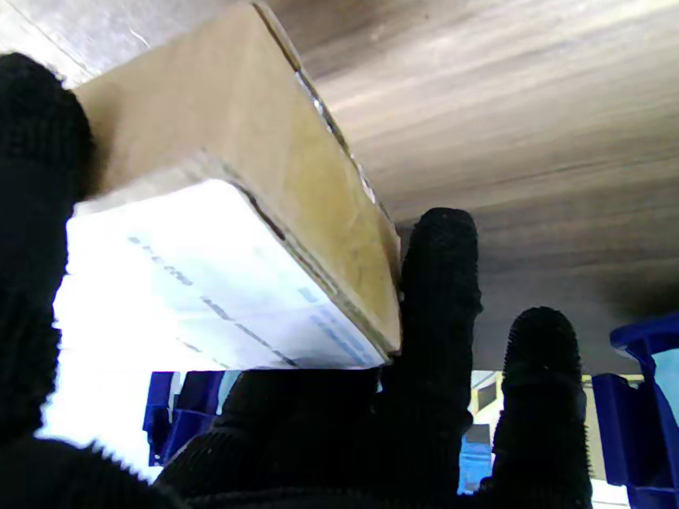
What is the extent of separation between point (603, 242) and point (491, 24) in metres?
0.15

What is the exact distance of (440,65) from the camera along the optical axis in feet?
0.54

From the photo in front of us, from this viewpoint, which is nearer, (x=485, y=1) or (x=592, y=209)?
(x=485, y=1)

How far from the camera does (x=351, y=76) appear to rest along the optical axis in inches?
6.83

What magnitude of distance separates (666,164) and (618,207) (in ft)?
0.10

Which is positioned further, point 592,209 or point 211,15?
point 592,209

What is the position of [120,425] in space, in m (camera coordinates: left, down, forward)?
(0.384, 0.300, 0.723)

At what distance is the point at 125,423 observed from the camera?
717mm

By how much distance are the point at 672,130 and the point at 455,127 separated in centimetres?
8.1

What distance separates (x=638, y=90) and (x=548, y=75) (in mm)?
33

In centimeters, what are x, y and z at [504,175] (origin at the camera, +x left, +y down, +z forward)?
(-7.8, -3.7, 21.1)

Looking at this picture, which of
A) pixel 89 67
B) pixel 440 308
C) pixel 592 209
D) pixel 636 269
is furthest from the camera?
pixel 636 269

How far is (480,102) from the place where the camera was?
17.7cm

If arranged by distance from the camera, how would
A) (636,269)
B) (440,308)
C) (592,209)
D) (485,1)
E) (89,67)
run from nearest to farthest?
(440,308) → (485,1) → (89,67) → (592,209) → (636,269)

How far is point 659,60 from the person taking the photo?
15.4cm

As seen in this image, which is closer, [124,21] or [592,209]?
[124,21]

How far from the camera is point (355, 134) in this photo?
0.20m

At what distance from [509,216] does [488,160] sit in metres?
0.05

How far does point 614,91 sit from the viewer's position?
0.17 metres

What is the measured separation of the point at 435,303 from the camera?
4.68 inches

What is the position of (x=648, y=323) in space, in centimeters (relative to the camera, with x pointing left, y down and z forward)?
(-19.6, 4.4, 28.7)

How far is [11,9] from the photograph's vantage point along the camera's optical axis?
6.41 inches

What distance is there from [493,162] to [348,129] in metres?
0.07
